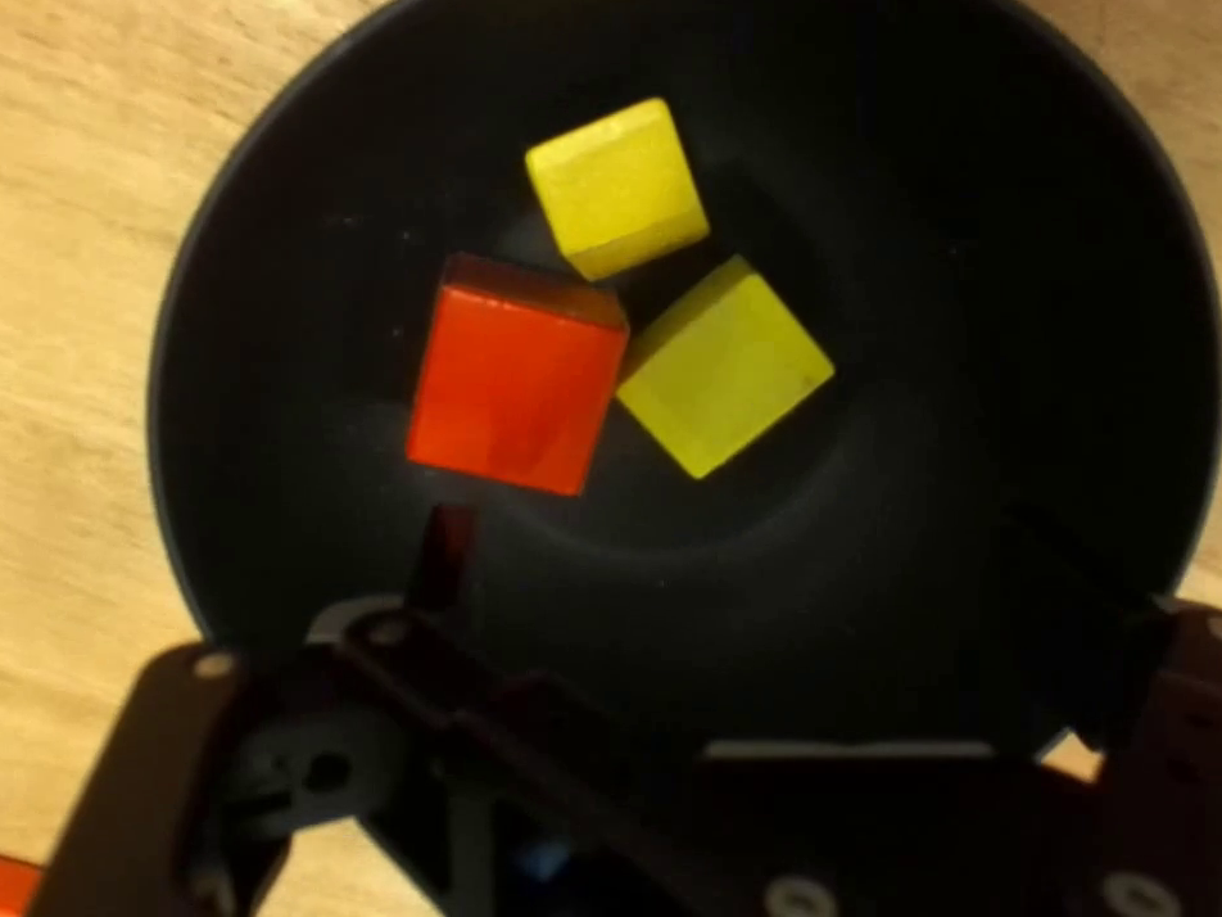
Give the depth of the red block @ <520, 369> relative to the camera. Answer in inches.
Answer: 7 inches
For my lab report, what is the width of the small yellow block @ <611, 176> in inches?
Answer: 1 inch
Let me know whether the red block @ <520, 369> exceeds 2 inches in width.
Answer: No
Find the depth of the small yellow block @ <611, 176>. Answer in inches.
Answer: 7 inches
